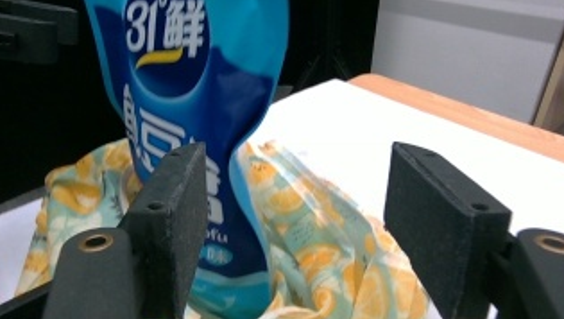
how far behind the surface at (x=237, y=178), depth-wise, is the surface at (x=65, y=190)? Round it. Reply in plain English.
13 cm farther.

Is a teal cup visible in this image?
No, there is none.

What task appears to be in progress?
The gripper appears to be placing a package into a fabric bag or removing it from one.

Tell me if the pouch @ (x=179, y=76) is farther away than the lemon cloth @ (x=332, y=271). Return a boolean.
False

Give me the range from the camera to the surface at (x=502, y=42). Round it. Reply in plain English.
Its depth is about 135 cm.

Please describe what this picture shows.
A blue plastic package with white lettering stands in or against a fruit-patterned fabric item on a white surface, with dark gripper jaws in the foreground.

